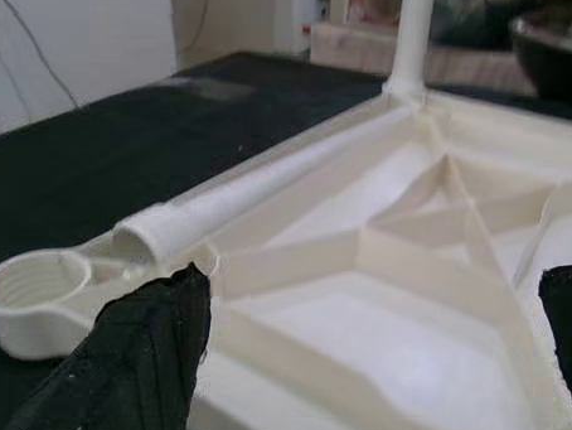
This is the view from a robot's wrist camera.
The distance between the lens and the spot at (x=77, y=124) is 57 centimetres.
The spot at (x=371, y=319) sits 27 centimetres from the camera.
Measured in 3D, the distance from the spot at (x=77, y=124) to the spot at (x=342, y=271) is 40 centimetres.
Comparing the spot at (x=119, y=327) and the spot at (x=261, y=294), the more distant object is the spot at (x=261, y=294).
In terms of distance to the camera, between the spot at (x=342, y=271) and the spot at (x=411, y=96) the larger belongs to the spot at (x=411, y=96).
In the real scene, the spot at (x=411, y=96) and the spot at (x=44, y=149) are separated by 38 centimetres, point to point.
